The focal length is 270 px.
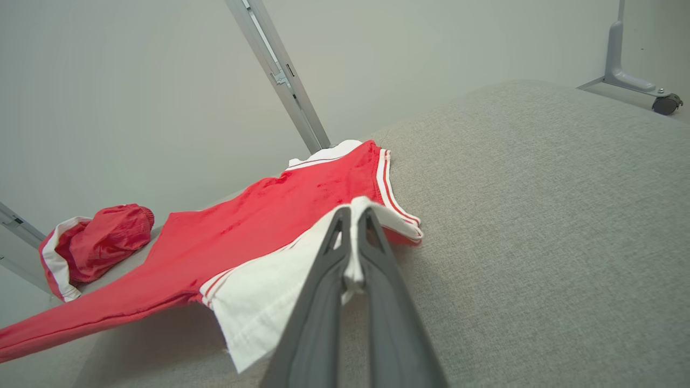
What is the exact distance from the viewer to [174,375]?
0.241 m

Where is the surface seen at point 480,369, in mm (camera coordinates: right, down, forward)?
(87, 113, 165)

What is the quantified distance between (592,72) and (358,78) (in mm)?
820

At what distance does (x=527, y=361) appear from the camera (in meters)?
0.159

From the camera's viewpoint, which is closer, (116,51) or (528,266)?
(528,266)

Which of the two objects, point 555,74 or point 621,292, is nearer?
point 621,292

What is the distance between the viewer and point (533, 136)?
30.7 cm

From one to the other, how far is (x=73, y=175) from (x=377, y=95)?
0.875 m

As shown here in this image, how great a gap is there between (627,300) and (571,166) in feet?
0.455

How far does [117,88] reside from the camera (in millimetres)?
609

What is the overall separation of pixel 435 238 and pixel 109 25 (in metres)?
0.763

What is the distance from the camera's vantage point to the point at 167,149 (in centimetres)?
71.7

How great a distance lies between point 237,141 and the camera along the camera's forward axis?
0.745 m

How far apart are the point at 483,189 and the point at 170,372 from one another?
35.5 cm

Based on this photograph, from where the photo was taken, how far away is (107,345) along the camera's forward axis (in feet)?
1.002

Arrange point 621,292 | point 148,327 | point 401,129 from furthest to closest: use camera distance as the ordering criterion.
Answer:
point 401,129
point 148,327
point 621,292

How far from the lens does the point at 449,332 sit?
18.7 centimetres

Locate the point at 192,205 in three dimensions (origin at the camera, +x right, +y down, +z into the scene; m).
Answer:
(-0.475, 0.039, 0.828)

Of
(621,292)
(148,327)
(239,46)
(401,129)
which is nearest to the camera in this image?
(621,292)

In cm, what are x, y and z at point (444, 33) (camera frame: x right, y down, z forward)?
(26.2, -41.6, 68.1)

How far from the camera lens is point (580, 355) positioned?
0.495ft

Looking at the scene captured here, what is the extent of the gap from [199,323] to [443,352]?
248 millimetres

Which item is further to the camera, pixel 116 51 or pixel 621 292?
pixel 116 51
